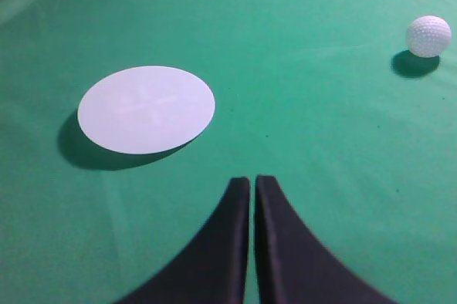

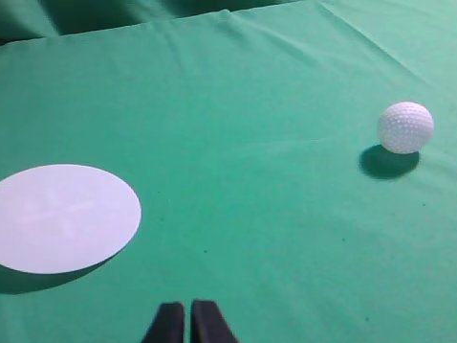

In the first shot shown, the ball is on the right.
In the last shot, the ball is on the right.
